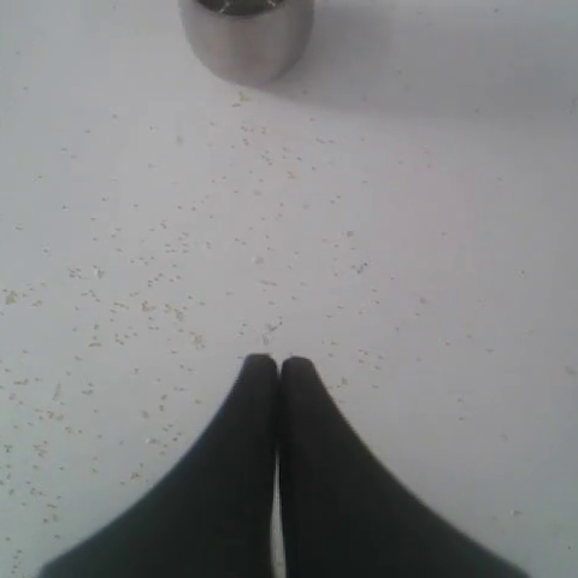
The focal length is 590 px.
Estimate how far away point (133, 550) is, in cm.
6.2
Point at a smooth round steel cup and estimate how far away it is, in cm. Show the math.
Pixel: (249, 41)
Endpoints: (189, 42), (307, 42)
Apparent size = 307 - 189 = 118 px
True size: about 6.7 cm
Distance = focal length * true size / apparent size = 590 * 6.7 / 118 = 33.5 cm
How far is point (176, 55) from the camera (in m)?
0.378
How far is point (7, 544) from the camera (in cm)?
31.2
